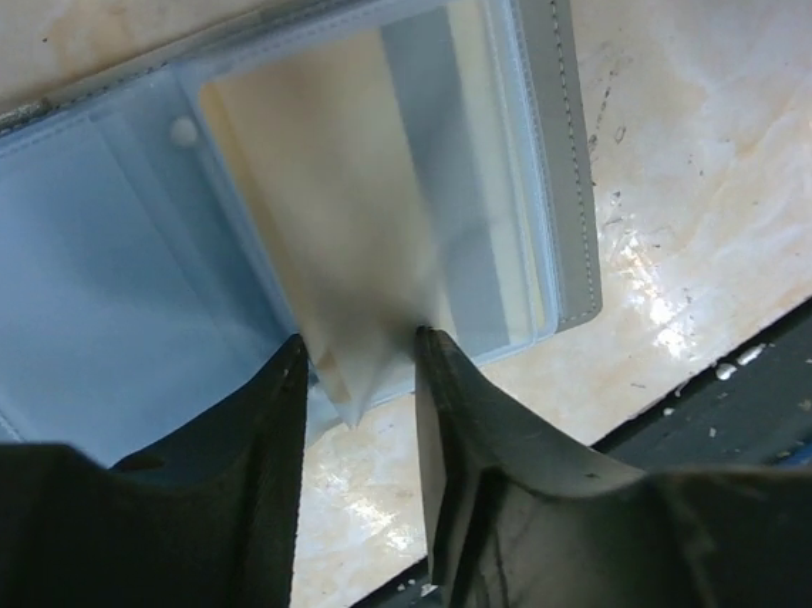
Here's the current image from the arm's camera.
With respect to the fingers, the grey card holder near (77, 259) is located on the left.
